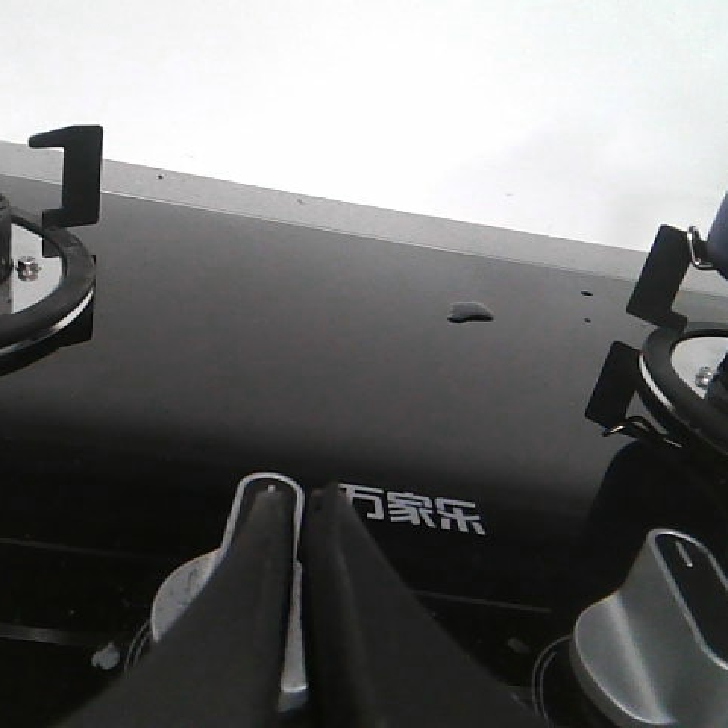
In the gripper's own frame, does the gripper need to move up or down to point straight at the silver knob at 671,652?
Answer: Down.
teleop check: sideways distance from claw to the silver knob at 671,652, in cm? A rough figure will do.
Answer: 8 cm to the right.
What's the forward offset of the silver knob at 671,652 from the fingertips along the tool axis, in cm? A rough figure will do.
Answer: 2 cm.
